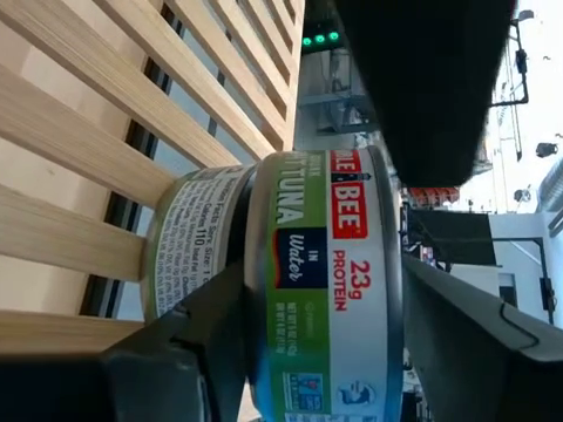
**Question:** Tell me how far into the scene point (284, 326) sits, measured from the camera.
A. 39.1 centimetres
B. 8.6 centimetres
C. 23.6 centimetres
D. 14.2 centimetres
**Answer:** B

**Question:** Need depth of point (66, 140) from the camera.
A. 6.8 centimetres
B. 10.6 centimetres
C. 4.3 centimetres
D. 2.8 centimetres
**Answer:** B

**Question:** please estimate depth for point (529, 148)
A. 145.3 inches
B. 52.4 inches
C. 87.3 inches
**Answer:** A

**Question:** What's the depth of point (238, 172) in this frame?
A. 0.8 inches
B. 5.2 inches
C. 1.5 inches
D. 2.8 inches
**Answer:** B

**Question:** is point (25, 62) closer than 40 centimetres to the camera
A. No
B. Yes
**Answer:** B

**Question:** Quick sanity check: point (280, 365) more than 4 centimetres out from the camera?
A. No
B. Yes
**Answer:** B

